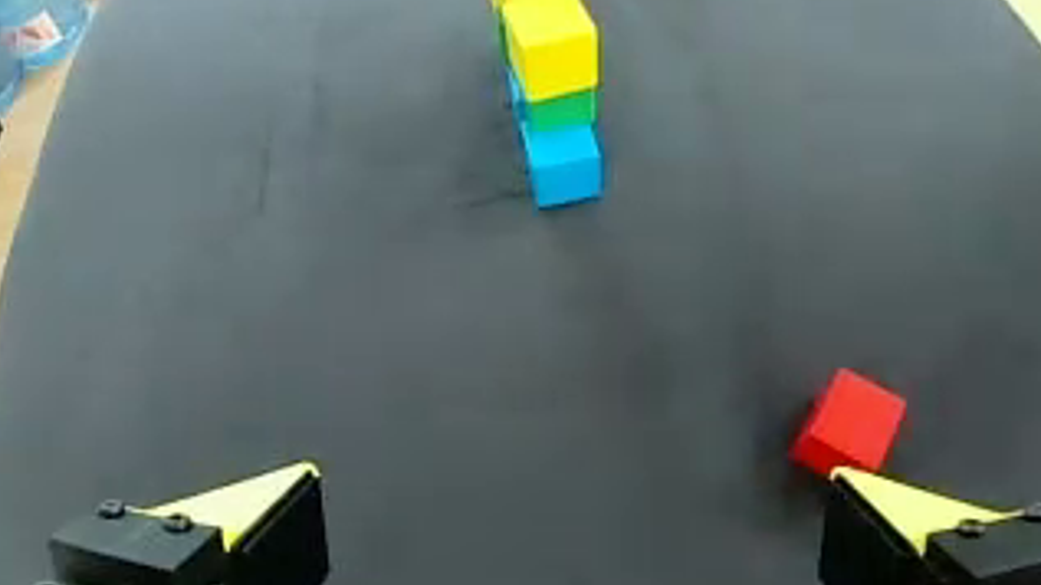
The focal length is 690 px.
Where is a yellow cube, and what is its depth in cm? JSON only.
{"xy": [550, 31], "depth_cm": 26.0}
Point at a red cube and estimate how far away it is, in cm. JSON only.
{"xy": [848, 432], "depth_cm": 22.7}
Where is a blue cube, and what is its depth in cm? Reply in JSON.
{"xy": [563, 159], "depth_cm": 30.1}
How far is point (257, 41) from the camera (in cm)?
40.7
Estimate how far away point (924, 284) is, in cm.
29.0
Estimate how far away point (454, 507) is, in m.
0.246
